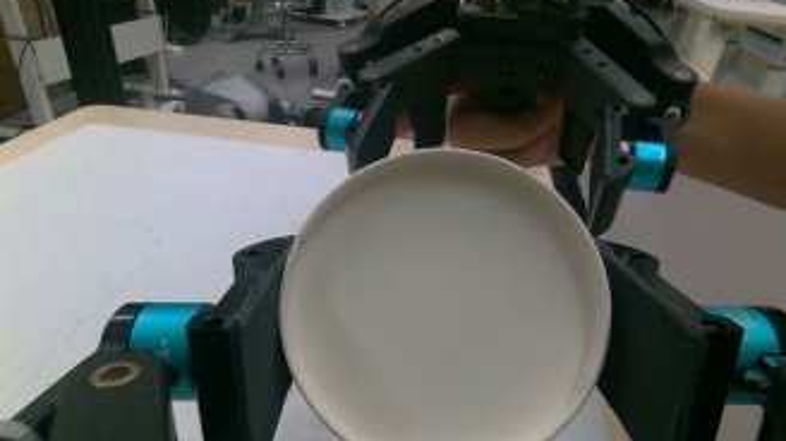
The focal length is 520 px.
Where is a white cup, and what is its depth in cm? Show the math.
Position in the image: (446, 305)
Edges: (328, 195), (561, 428)
Span in the image = sqrt((561 - 328)^2 + (428 - 195)^2) = 330 px
Physical span ≈ 5.3 cm
Distance = focal length * physical span / span in the image = 520 * 5.3 / 330 = 8.4 cm
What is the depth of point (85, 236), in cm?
38.3
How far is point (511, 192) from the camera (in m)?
0.087
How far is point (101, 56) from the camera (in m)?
1.202
